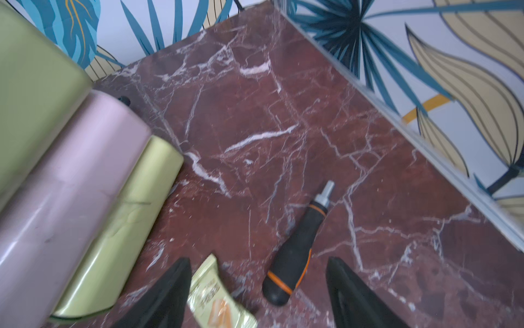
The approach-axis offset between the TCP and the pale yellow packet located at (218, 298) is 61 mm.
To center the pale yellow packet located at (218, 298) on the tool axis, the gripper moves 46 mm to the left and 139 mm down.
